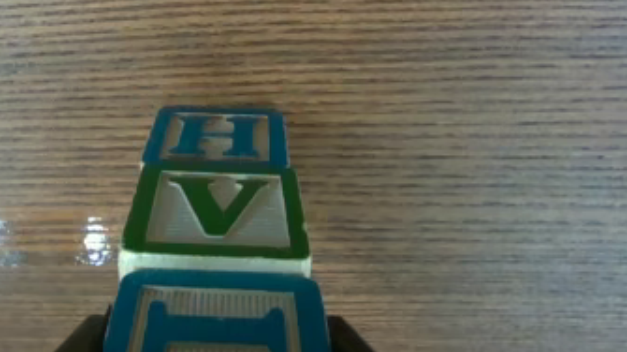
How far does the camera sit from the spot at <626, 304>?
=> 7.4 in.
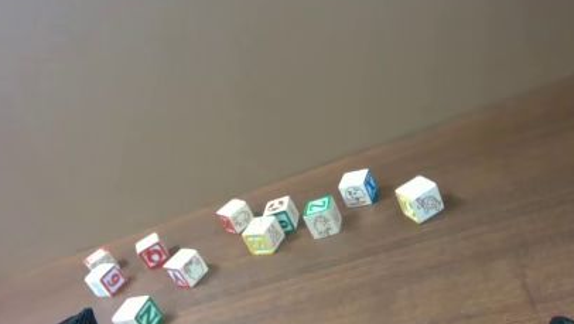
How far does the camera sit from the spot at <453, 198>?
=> 17.3 in.
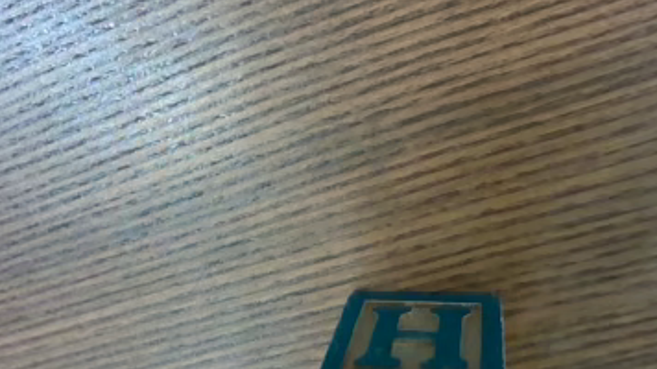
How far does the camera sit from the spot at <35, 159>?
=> 4.9 in.
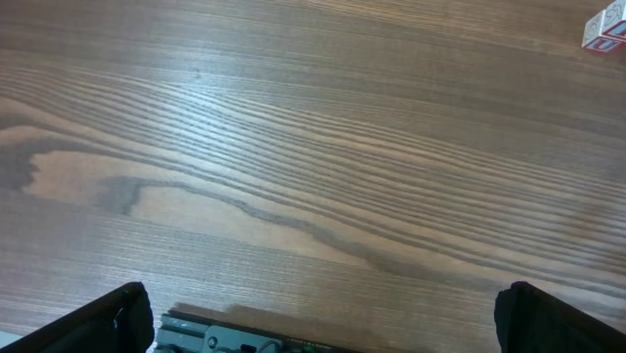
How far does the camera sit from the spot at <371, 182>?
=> 15.4 in.
